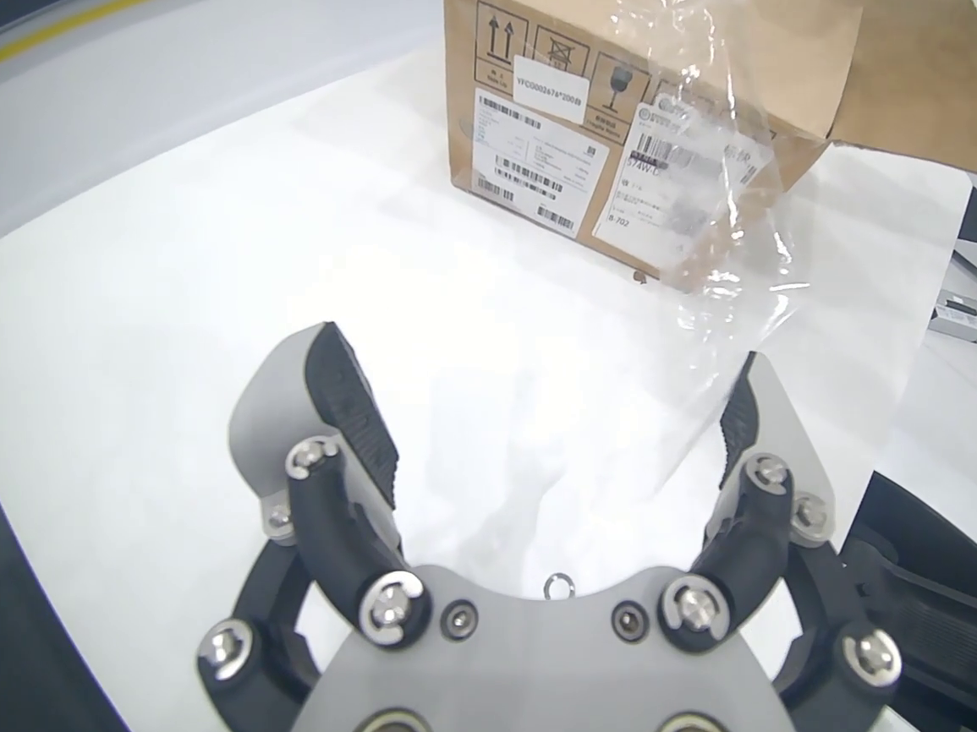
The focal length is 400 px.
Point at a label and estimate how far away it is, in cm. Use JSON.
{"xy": [529, 161], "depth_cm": 30.2}
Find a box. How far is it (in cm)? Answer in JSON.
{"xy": [849, 62], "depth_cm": 23.7}
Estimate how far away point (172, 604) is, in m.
0.199
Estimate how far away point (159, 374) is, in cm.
24.8
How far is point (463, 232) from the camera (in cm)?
34.1
